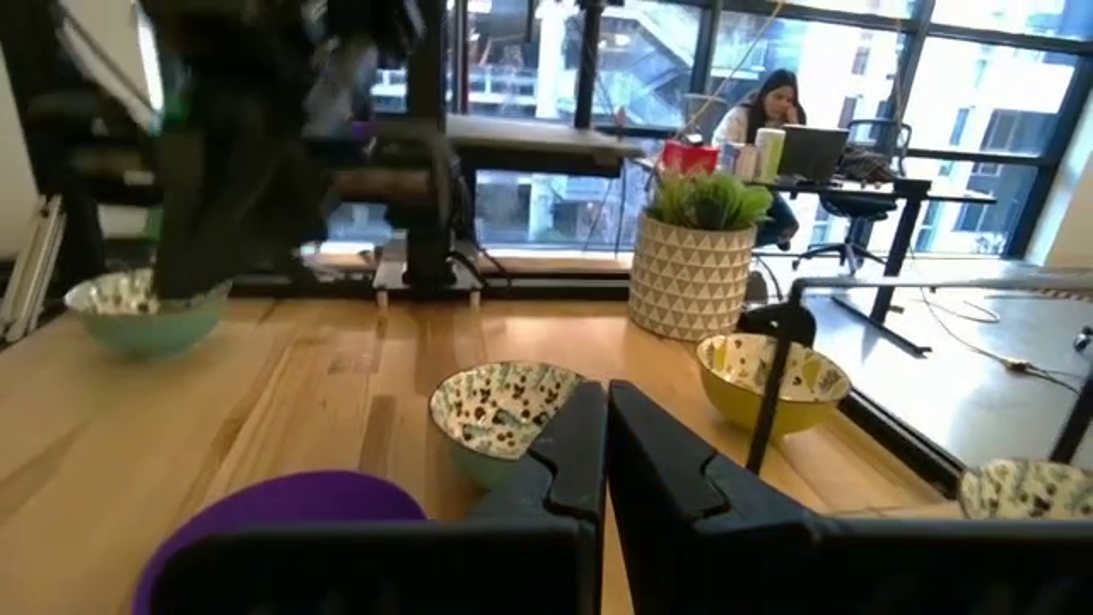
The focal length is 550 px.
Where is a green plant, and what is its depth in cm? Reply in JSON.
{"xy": [701, 202], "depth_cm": 59.4}
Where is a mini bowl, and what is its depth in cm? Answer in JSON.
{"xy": [146, 327], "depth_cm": 45.4}
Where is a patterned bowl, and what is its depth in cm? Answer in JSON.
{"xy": [1015, 487], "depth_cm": 26.1}
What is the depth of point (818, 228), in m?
3.569
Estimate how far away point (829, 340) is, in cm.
288.3
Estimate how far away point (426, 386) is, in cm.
48.1
